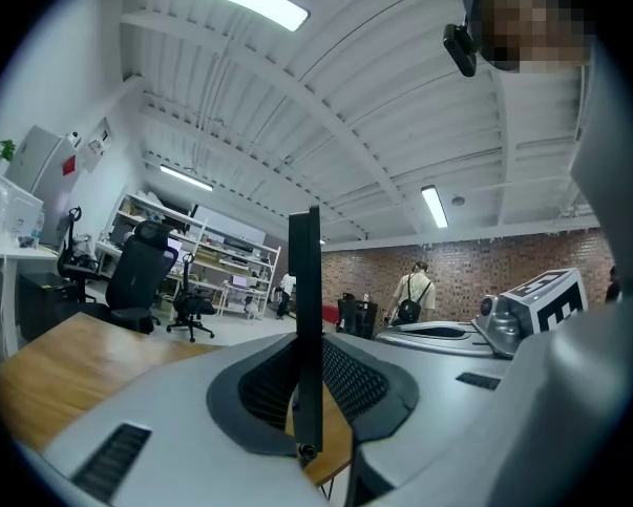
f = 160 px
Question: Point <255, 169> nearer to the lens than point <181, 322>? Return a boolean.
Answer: False

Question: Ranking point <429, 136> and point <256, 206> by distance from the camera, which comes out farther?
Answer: Farther: point <256, 206>

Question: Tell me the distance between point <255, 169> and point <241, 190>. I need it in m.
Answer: About 1.10 m.

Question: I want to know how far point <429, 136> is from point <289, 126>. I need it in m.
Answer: Close to 1.70 m.

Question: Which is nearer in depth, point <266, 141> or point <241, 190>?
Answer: Point <266, 141> sits closer.

